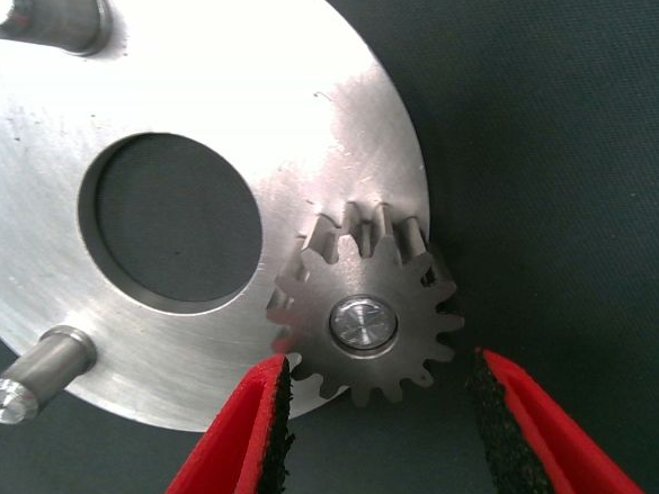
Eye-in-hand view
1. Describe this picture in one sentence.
A metal gear sits on a pin of a round metal plate with a hole in its middle, with two red gripper fingers on either side of it.
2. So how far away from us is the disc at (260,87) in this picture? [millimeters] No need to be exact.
about 103 millimeters
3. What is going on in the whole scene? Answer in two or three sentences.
A round silver metal plate with a central hole lies on a dark surface. A gear is fitted on one of its pins, while two other pins stand without gears. Two red gripper fingers with black inner pads reach in from the bottom of the view, on either side of the gear.
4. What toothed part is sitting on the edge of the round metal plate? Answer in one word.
Gear
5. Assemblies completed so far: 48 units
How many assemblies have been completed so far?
48 units
